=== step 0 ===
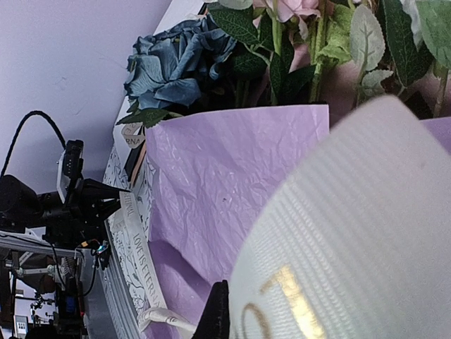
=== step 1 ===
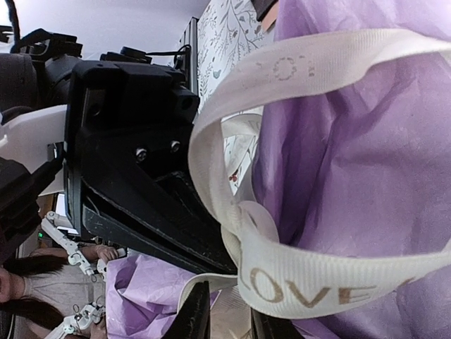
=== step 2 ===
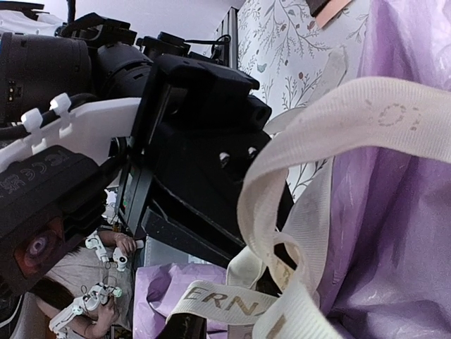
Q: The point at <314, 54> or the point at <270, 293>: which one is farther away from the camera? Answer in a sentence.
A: Given the point at <314, 54> and the point at <270, 293>, the farther one from the lens is the point at <314, 54>.
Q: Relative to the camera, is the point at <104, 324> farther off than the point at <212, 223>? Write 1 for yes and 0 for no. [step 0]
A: 1
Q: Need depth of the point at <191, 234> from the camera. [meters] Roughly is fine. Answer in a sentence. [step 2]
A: In camera coordinates, the point at <191, 234> has a depth of 0.10 meters.
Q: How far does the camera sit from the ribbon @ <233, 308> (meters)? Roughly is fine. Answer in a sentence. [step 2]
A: Looking through the camera, the ribbon @ <233, 308> is about 0.07 meters away.
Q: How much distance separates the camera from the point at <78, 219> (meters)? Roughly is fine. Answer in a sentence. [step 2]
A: The z-distance from the camera to the point at <78, 219> is 0.07 meters.
